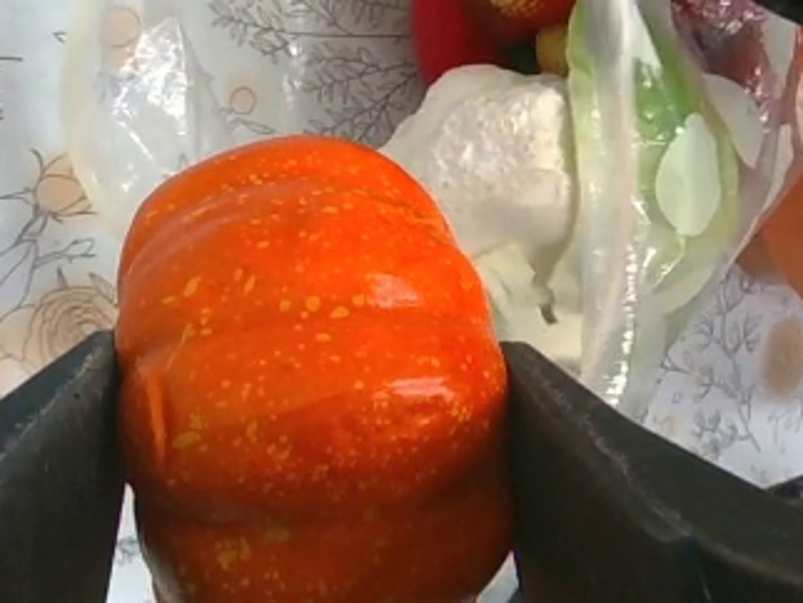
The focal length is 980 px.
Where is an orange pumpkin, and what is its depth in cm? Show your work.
Pixel: (317, 377)
Edge pixels: (124, 426), (502, 407)
Span in pixels = √((502 − 124)² + (426 − 407)²) = 378 px
True span ≈ 4.9 cm
Distance = focal length × true span / span in pixels = 980 × 4.9 / 378 = 12.7 cm
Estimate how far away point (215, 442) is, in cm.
11.5
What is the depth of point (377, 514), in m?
0.118
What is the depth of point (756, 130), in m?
0.251
